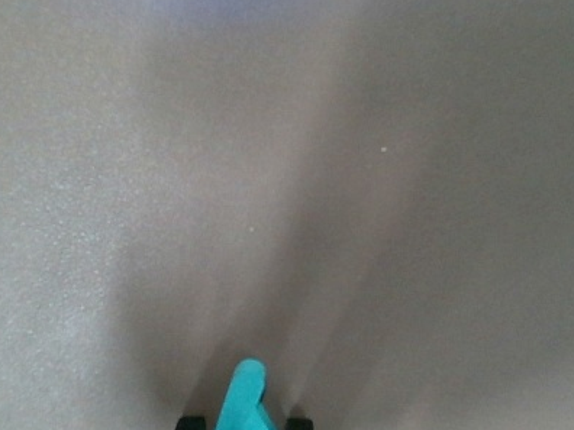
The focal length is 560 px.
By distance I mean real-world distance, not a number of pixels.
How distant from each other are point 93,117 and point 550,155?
116 mm

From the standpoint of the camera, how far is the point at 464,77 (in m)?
0.14

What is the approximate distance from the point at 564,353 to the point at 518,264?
3.0 cm

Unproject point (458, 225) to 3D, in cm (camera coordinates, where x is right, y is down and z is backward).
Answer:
(4.5, 0.3, -14.7)

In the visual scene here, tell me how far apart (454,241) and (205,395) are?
0.08 m

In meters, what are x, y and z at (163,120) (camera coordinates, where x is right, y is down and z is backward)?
(-0.031, -0.023, -0.141)

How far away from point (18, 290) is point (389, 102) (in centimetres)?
10.8

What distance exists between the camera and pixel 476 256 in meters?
0.15

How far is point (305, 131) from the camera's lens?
5.62 inches

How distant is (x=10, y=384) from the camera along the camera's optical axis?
0.490 ft

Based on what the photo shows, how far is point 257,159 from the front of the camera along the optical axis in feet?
0.47

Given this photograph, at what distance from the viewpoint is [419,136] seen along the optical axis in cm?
14.4

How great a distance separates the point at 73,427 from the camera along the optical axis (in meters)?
0.15

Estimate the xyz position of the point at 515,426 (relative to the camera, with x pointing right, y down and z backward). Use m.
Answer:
(0.065, 0.060, -0.156)

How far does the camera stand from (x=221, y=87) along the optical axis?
141mm

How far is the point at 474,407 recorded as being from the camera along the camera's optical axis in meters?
0.15

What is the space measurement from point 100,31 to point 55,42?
0.037 ft

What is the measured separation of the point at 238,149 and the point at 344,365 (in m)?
0.07
